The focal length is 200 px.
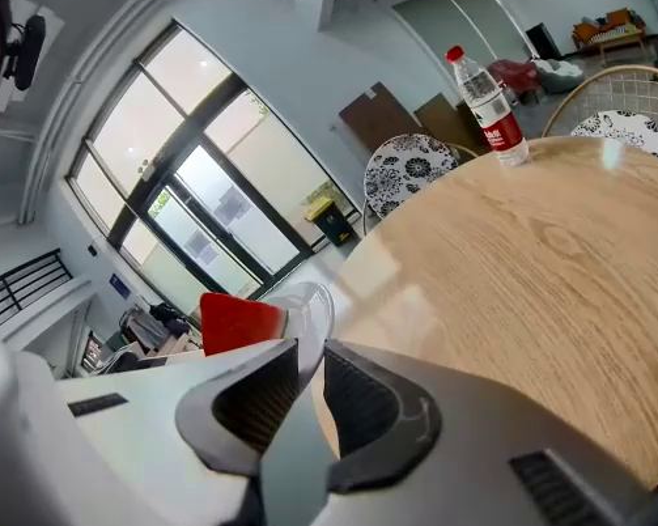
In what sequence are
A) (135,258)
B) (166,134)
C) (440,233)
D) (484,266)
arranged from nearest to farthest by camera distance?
(484,266) < (440,233) < (166,134) < (135,258)

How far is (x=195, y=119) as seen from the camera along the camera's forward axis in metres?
1.913

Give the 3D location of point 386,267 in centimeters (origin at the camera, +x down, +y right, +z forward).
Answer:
(0.9, 9.9, 33.8)

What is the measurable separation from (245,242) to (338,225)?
139.8 cm

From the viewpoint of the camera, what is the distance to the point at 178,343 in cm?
222.5

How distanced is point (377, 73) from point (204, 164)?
252.9 centimetres

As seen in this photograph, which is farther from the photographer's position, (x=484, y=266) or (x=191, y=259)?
(x=191, y=259)

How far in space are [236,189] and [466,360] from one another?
2864mm

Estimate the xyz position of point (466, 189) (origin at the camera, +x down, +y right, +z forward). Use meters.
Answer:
(-0.133, 0.260, 0.320)

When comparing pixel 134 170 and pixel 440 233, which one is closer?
pixel 440 233

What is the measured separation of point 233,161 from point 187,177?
73.0 cm

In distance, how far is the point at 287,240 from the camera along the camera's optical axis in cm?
279.7

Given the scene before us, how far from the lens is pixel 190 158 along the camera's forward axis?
2.140 m

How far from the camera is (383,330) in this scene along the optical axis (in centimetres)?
24.6

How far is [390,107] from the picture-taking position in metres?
1.765

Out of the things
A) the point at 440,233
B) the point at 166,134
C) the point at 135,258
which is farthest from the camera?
the point at 135,258

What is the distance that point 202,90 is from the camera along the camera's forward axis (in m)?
1.765

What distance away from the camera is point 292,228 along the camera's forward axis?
272.9 centimetres

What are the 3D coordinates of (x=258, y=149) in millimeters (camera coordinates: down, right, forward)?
(-1485, -917, 2260)

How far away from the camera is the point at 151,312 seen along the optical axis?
2.347 metres

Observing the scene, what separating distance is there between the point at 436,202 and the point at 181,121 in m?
3.225

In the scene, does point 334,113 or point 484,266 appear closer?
point 484,266

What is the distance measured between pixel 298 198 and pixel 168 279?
2.632 m
